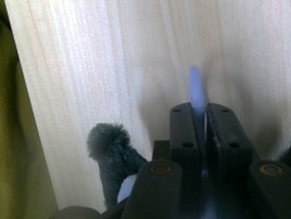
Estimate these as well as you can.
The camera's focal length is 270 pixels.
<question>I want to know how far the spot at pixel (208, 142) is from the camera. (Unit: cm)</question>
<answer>I'd estimate 9.0 cm.</answer>
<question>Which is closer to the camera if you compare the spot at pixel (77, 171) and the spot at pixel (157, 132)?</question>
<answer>Going with the spot at pixel (157, 132).</answer>
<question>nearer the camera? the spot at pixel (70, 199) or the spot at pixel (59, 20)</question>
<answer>The spot at pixel (59, 20) is in front.</answer>
